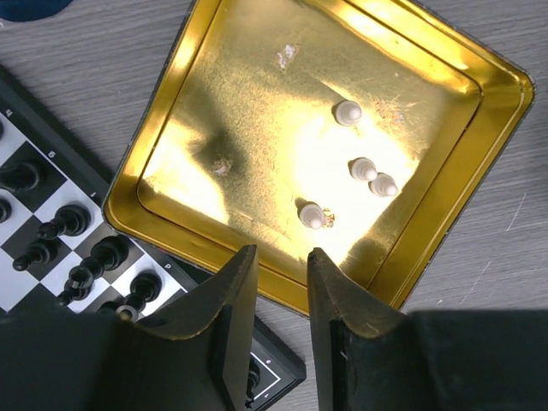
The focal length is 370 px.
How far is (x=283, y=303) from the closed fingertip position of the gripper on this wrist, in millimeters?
68

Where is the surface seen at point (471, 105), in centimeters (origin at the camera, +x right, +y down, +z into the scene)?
(12.5, -6.3, 22.9)

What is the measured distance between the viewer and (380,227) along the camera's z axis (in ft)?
0.81

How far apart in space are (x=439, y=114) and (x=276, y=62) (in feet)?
0.35

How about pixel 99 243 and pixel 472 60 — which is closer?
pixel 472 60

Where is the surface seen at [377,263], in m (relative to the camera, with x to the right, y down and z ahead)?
(0.071, 0.040, 0.252)

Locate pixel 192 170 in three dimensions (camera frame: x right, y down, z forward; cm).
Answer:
(-5.2, -2.2, 23.7)

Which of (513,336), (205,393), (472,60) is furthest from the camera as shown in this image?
(472,60)

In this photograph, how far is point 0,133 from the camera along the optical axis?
0.22 metres

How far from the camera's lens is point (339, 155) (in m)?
0.24

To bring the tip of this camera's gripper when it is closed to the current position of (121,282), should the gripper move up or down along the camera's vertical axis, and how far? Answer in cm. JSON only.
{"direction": "down", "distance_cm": 3.0}

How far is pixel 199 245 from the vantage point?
0.764 feet

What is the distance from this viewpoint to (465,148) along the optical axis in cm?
22.2

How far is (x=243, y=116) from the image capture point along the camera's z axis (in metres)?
0.23

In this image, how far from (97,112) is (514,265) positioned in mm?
300

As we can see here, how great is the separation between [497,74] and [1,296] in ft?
1.07

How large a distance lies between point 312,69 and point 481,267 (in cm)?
18.1

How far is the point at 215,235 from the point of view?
0.25 metres

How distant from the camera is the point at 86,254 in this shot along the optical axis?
0.771 feet

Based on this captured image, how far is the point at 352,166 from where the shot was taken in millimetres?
237

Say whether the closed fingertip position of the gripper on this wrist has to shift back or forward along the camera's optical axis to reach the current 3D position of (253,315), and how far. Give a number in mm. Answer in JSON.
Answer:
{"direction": "back", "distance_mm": 21}

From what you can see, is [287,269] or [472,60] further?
[287,269]

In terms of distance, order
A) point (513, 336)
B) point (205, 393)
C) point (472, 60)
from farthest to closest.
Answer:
point (472, 60) > point (205, 393) > point (513, 336)

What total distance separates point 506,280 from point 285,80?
0.21 metres

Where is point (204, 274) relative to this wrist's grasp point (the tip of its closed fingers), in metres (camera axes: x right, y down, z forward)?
(-0.048, 0.025, 0.093)

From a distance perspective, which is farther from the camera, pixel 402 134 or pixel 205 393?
pixel 402 134

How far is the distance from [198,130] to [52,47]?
98 millimetres
